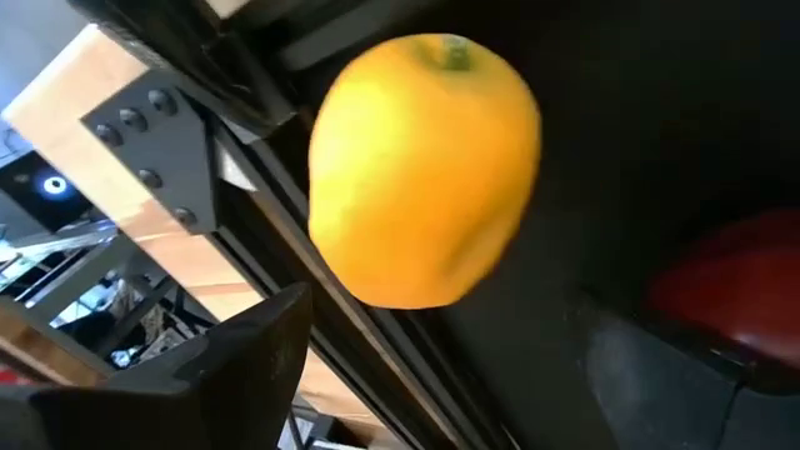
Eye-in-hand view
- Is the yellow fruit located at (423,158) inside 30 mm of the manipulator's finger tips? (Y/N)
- N
